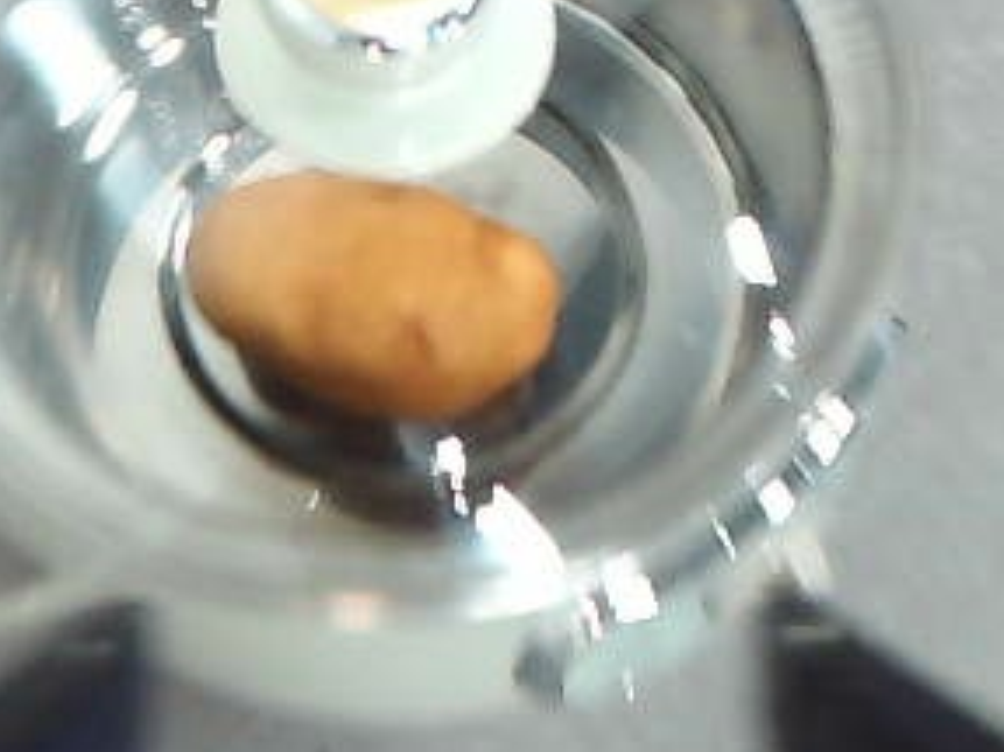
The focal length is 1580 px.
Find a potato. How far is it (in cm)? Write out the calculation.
Position in the image: (393, 302)
Edges: (185, 271), (556, 324)
Apparent span = √((556 − 185)² + (324 − 271)²) = 375 px
True span ≈ 9.9 cm
Depth = focal length × true span / apparent span = 1580 × 9.9 / 375 = 41.7 cm
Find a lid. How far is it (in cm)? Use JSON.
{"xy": [57, 96], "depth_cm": 39.5}
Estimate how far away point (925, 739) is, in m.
0.102
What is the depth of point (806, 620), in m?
0.460
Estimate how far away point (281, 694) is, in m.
0.409
